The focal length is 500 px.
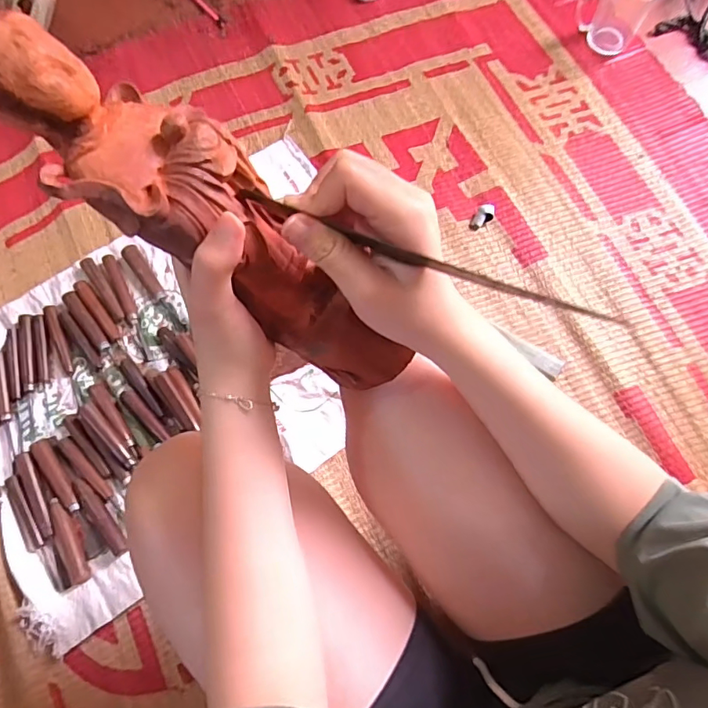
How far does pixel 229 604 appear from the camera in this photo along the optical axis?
0.295 metres

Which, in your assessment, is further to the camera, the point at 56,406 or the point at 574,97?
the point at 574,97

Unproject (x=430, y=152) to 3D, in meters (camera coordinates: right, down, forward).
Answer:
(0.125, -0.329, 0.815)

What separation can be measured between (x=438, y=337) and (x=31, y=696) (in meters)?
0.702

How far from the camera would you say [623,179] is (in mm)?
787

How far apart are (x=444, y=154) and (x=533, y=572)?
0.664 m

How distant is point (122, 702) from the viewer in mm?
614

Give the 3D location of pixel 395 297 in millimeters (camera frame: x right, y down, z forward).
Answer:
(21, -29, 254)

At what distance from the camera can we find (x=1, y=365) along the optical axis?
728mm

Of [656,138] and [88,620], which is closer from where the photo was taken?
[88,620]

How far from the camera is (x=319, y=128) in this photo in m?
0.834

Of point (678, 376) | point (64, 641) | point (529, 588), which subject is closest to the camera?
point (529, 588)

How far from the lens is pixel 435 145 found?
82.0 centimetres

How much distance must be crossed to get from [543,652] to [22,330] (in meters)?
0.791

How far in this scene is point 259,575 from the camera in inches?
11.77

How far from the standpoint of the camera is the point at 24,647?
61.9 cm

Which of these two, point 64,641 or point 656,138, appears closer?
point 64,641

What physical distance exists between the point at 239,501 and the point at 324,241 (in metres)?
0.165

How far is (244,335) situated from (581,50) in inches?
34.56

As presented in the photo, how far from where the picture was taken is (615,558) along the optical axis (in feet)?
1.088

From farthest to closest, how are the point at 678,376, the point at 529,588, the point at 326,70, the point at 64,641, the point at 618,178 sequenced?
the point at 326,70 → the point at 618,178 → the point at 678,376 → the point at 64,641 → the point at 529,588

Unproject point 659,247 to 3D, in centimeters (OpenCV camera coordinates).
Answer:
(46.5, -16.3, 76.1)

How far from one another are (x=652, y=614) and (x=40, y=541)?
0.706 m
